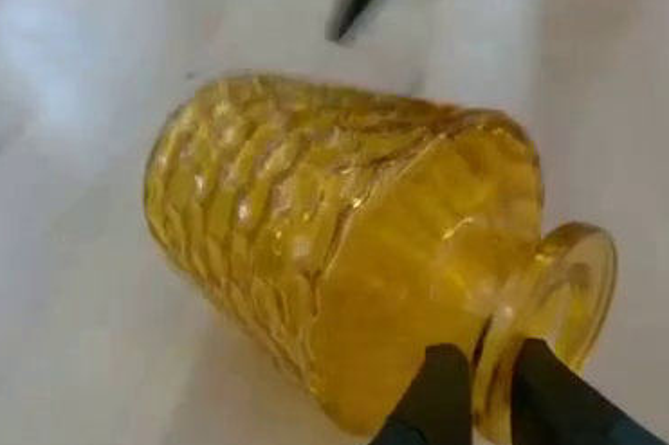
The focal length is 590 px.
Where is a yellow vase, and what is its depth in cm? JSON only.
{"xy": [343, 199], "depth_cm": 10.6}
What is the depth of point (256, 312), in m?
0.118
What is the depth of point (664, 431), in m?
0.158
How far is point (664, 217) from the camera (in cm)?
20.6
